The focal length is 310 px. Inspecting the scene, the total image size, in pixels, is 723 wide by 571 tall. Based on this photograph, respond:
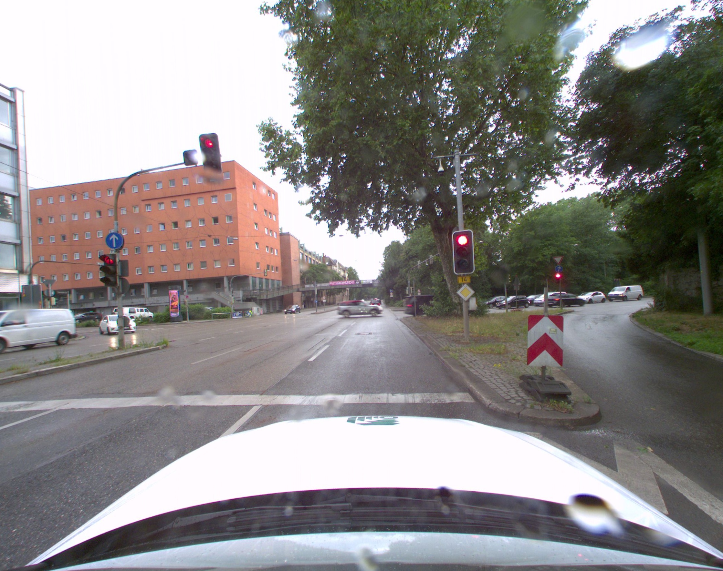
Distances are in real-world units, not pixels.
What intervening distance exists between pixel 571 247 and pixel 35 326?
62674mm

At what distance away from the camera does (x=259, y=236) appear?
64808 millimetres

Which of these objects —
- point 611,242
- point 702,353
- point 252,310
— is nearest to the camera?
point 702,353

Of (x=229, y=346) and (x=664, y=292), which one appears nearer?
(x=229, y=346)

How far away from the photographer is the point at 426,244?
5735cm

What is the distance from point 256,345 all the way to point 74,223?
7581 centimetres

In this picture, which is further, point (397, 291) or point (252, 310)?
point (397, 291)

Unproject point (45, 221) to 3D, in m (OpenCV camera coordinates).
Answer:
(-63.90, -12.62, 65.25)

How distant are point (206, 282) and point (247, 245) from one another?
11.1 meters

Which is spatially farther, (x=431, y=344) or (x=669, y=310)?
(x=669, y=310)

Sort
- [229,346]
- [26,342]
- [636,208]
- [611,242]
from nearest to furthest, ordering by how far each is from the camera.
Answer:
[229,346]
[26,342]
[636,208]
[611,242]

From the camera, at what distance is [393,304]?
6146 centimetres

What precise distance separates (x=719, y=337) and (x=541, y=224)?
52500 millimetres

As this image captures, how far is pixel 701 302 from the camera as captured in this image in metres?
17.0

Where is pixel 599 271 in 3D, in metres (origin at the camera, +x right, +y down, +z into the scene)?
(43.71, -2.52, 56.68)

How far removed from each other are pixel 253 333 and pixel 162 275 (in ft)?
176

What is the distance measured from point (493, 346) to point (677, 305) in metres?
17.5

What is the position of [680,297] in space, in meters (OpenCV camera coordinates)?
(18.39, 0.70, 17.62)

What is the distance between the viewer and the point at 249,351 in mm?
9961

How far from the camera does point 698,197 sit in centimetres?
787

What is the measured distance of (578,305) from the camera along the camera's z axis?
107ft

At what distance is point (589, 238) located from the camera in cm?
6585

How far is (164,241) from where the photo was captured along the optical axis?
59958 millimetres
